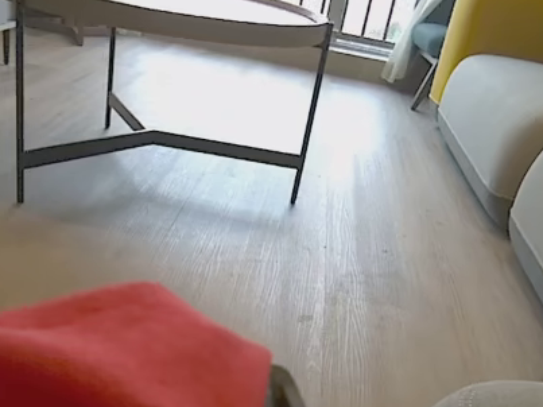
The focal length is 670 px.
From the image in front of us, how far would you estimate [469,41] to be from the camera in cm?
291.6

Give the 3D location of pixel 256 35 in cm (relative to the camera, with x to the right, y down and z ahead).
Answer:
(-3.3, -33.3, 140.0)

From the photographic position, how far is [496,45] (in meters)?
2.898

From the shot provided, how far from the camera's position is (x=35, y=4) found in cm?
135.6

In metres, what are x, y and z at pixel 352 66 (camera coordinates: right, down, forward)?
(0.440, -0.746, 3.869)

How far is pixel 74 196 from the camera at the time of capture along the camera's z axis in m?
1.602

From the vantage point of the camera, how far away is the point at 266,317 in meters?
1.238

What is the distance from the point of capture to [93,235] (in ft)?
4.703

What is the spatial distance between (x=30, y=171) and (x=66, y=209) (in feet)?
0.793

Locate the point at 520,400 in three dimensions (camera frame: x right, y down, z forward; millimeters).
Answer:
(184, 147, 495)

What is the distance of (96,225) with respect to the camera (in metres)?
1.476

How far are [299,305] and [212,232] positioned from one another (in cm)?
34.4

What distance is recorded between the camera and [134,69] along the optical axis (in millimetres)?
3017

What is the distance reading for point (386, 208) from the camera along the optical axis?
1.912m
